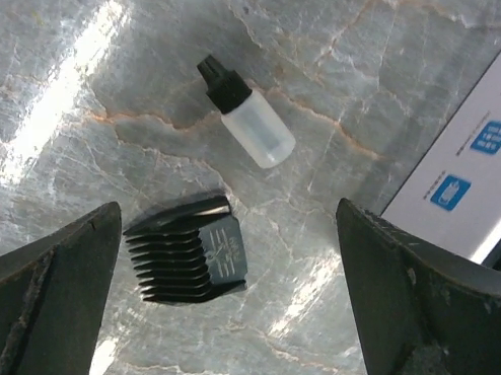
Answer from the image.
Which vertical direction in the frame gets the small pale bottle over to the black comb guard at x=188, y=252?
down

Relative to the small pale bottle, is the box at x=474, y=186 on the left or the right in the image?
right

From the camera's view, to reach the black comb guard, which way must the box at x=474, y=186 travel horizontally?
left

Assuming the small pale bottle stays put, should the box at x=474, y=186 be carried down or up in the picture to reach it?
up

